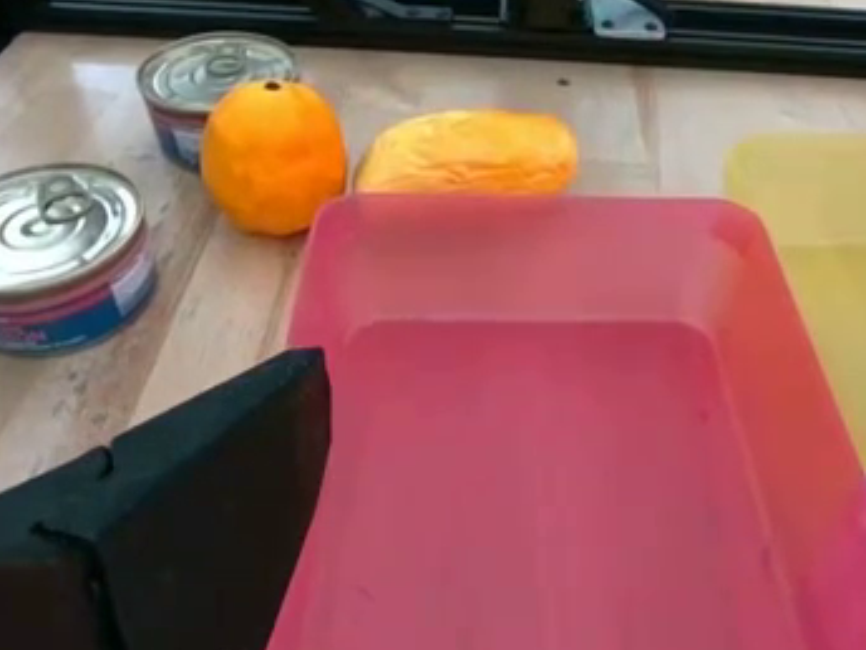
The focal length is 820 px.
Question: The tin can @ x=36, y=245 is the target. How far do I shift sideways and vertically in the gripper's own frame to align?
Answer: The gripper should go 227mm left and 70mm down.

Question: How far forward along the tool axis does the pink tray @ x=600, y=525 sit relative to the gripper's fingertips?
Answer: Around 160mm to go.

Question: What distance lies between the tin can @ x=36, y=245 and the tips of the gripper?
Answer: It's 328mm.

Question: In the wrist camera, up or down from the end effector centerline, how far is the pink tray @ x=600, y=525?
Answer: Target offset 159mm down.

